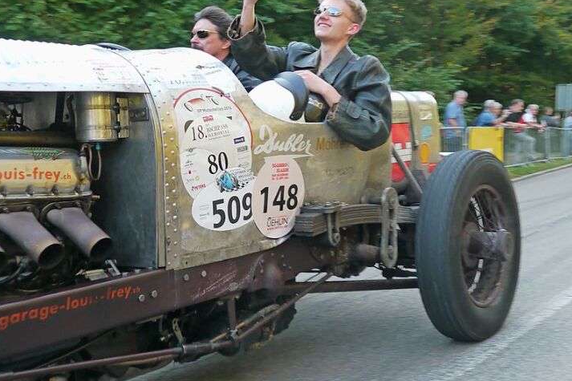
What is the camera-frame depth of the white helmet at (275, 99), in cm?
390.6
